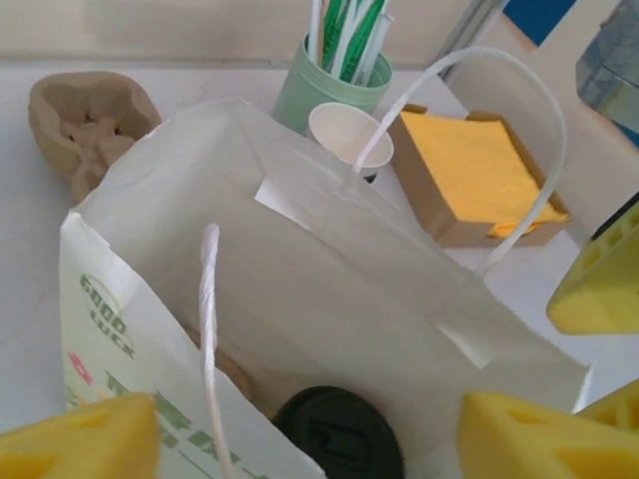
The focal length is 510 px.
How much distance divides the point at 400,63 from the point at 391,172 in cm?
32.6

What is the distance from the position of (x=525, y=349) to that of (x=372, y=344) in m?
0.095

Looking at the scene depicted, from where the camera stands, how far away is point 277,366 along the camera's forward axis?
1.256ft

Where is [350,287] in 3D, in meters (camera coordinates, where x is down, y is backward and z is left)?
(0.027, -0.296, -0.018)

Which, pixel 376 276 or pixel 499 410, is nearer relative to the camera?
pixel 499 410

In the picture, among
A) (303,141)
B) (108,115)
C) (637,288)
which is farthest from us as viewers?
(108,115)

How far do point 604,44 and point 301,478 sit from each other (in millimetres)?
158

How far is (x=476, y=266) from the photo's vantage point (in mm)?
654

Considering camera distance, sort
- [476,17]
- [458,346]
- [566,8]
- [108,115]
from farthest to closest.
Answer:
[476,17], [566,8], [108,115], [458,346]

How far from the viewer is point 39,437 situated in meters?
0.073

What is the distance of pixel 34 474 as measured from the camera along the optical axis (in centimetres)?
7.2

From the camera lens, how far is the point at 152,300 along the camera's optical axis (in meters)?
0.176

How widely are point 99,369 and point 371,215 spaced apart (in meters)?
0.145

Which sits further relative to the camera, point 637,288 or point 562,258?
point 562,258

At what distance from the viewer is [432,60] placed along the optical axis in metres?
0.971

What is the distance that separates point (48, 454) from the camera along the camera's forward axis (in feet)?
0.231

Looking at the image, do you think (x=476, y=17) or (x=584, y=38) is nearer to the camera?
(x=584, y=38)

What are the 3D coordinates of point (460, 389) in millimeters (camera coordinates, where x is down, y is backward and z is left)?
(84, -289, -78)

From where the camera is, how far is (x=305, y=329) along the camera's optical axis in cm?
34.1

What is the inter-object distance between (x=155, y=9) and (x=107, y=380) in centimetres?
54.4

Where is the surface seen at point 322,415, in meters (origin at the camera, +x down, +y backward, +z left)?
(0.107, -0.313, -0.001)

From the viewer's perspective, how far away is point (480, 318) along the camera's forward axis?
249 millimetres

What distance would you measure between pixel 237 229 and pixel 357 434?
0.144m
